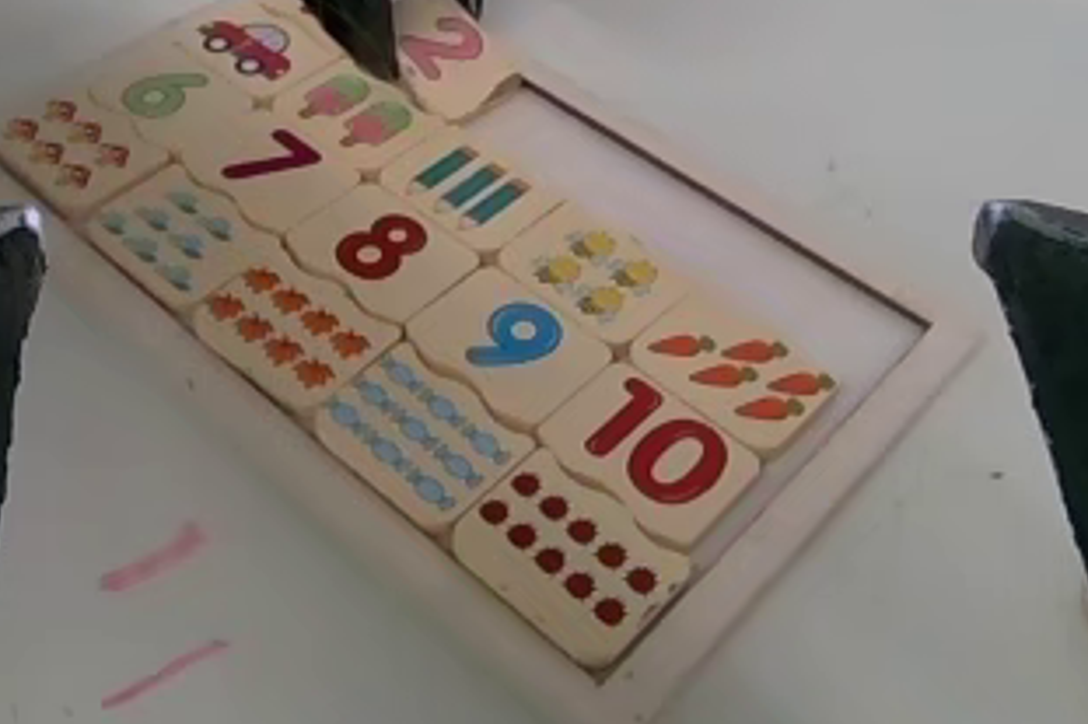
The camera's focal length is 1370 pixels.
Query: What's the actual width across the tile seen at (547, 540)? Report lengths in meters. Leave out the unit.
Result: 0.04
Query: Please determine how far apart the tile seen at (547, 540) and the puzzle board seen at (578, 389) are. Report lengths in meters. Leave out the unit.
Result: 0.04
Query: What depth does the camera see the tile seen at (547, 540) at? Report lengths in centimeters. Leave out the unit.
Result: 25
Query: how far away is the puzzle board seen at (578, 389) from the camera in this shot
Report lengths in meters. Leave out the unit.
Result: 0.27
